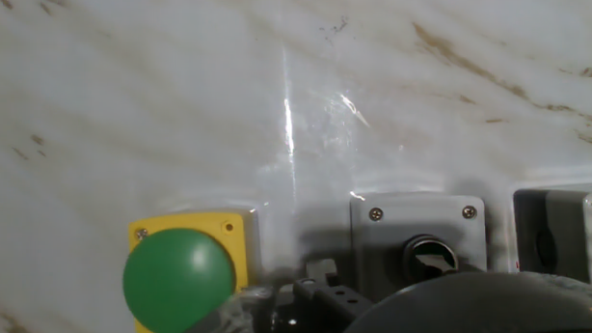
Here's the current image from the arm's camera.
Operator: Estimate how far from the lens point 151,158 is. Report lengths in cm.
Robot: 32.9 cm
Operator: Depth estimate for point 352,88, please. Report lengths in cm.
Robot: 32.4 cm
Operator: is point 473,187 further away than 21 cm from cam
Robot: Yes
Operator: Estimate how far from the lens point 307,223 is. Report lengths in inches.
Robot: 12.7 in
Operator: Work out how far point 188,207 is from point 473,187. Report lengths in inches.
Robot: 8.3 in
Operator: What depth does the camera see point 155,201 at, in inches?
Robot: 12.9 in
